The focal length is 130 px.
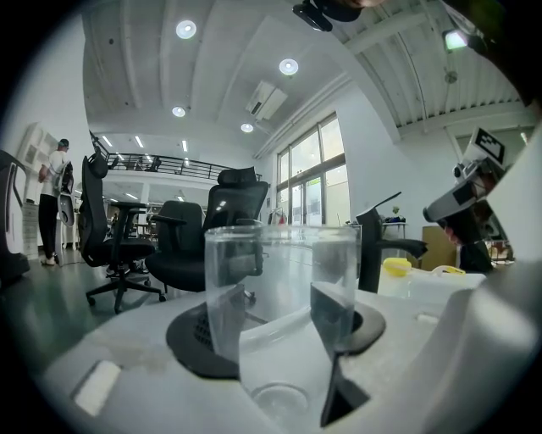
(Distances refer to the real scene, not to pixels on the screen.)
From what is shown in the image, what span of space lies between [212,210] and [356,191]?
9.103ft

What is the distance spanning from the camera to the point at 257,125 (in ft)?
15.022

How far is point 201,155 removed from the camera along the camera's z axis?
491.7 centimetres

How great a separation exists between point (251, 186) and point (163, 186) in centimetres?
564.9

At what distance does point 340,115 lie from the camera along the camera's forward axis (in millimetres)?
2672

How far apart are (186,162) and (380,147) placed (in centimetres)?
674.0

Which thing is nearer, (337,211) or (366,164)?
(366,164)

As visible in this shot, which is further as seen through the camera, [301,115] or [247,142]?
[247,142]

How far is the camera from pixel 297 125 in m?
4.032

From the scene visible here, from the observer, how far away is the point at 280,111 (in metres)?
4.106

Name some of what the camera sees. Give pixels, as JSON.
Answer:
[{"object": "cup", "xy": [279, 272]}]

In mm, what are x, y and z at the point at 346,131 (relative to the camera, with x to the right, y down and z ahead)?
(1766, -2242, 2566)

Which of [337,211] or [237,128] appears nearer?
[337,211]

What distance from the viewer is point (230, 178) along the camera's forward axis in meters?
0.996

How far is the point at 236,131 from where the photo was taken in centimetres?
550.2

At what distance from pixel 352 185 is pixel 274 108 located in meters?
3.905

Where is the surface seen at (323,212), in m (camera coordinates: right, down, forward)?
(1.376, -0.264, 3.535)

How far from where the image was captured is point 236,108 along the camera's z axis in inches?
163.25
